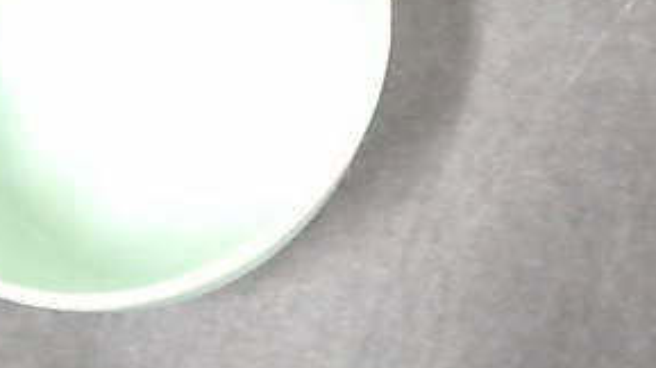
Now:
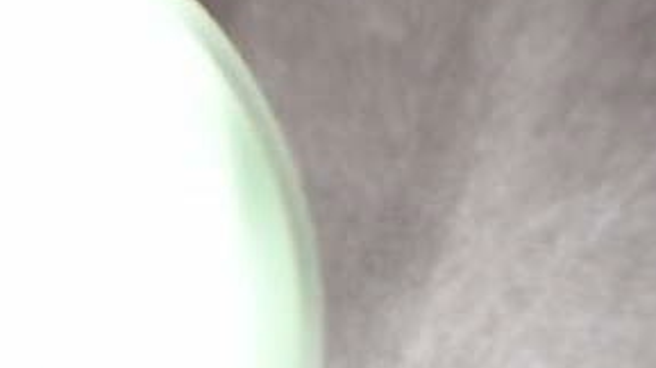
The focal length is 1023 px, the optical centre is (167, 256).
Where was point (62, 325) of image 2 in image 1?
[202, 165]
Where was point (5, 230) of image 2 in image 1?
[167, 106]
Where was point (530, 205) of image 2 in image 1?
[522, 69]
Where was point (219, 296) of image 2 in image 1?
[314, 129]
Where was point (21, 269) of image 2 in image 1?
[176, 130]
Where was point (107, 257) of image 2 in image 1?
[236, 119]
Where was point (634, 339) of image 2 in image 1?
[601, 147]
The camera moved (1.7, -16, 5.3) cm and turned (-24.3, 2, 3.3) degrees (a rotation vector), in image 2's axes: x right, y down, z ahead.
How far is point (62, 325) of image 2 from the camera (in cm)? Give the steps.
Same point in image 1: (202, 165)
Lens distortion: small
Without the rotation = (202, 165) rotated by (24.3, -2, -3.3) degrees = (148, -321)
Shift in y = -321 - 325 = -646 px
Pixels from centre = -321 - 256 = -577 px
Depth = (focal length × move down - pixels from centre × move ahead) / shift = (1023 × (-16) - (-577) × 5.3) / (-646) = (-16368 - (-3058.1)) / (-646) = -13309.9 / (-646) = 20.6 cm
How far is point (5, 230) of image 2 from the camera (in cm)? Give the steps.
Same point in image 1: (167, 106)
Lens distortion: small
Without the rotation = (167, 106) rotated by (24.3, -2, -3.3) degrees = (103, -398)
Shift in y = -398 - 230 = -628 px
Pixels from centre = -398 - 256 = -654 px
Depth = (focal length × move down - pixels from centre × move ahead) / shift = (1023 × (-16) - (-654) × 5.3) / (-628) = (-16368 - (-3466.2)) / (-628) = -12901.8 / (-628) = 20.5 cm
